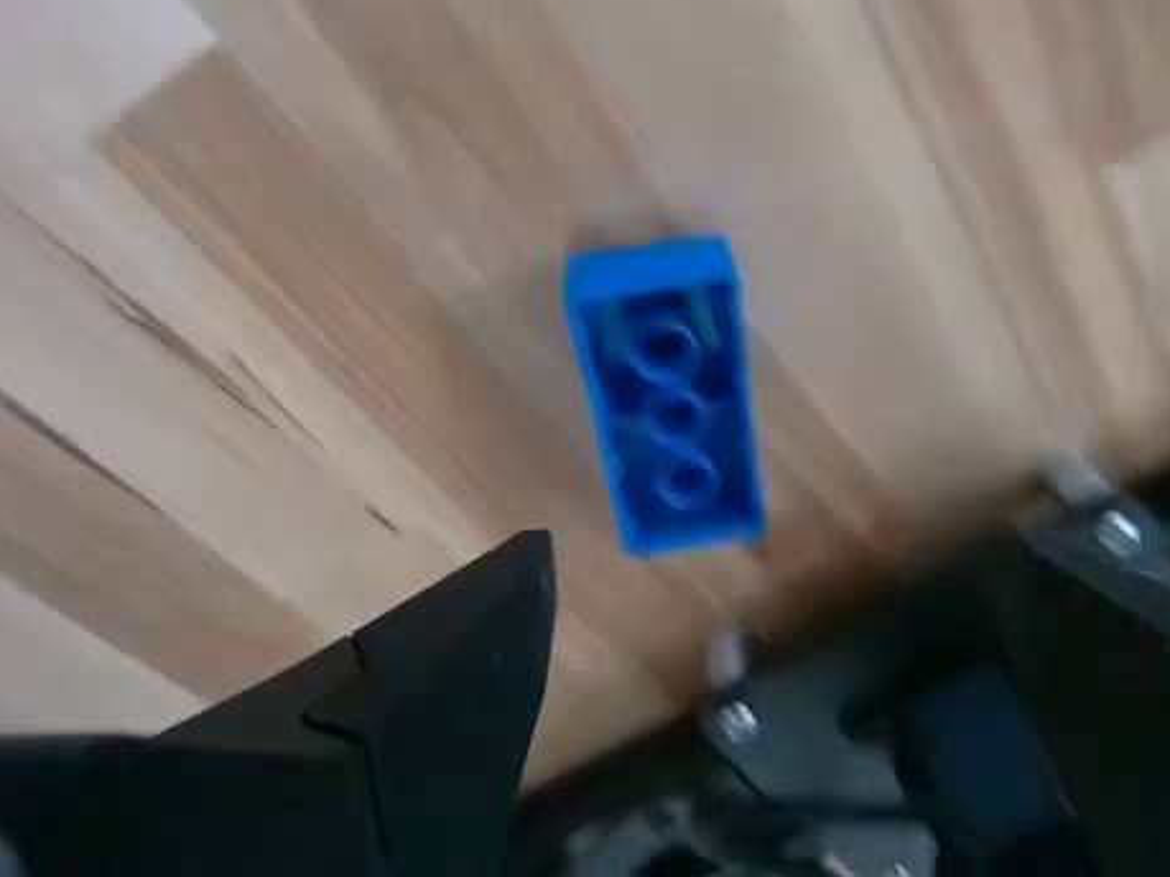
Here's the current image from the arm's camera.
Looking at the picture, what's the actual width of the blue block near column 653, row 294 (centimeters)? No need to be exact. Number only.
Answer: 3
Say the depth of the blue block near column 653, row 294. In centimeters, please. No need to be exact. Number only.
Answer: 16
